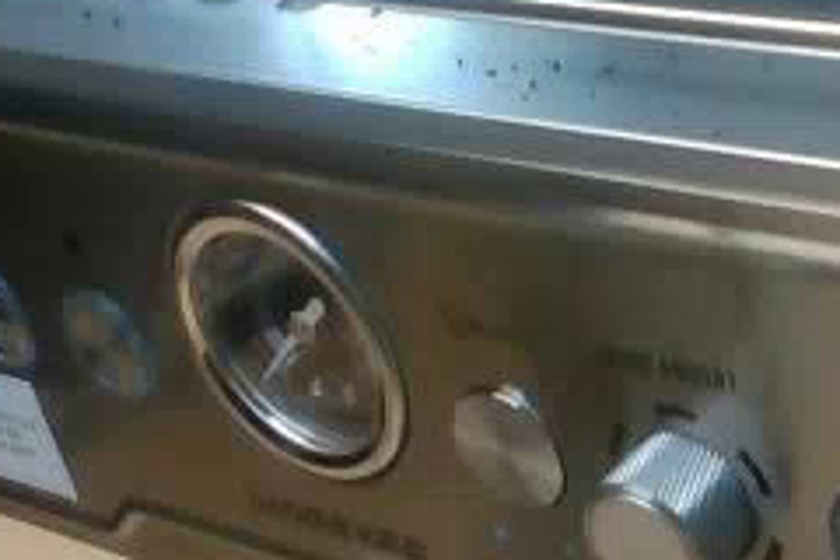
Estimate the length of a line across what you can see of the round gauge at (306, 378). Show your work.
Real size ≈ 4.3 cm
Opposite edges: (212, 217), (362, 474)
Size in pixels = √((362 − 212)² + (474 − 217)²) = 298 px
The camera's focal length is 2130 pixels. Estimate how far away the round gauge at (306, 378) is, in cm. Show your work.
Depth = focal length × real size / size in pixels = 2130 × 4.3 / 298 = 30.7 cm
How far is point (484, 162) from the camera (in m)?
0.263
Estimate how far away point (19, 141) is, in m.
0.322
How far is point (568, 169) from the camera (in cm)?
25.5
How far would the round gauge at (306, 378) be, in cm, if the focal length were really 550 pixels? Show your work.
Depth = focal length × real size / size in pixels = 550 × 4.3 / 298 = 7.9 cm
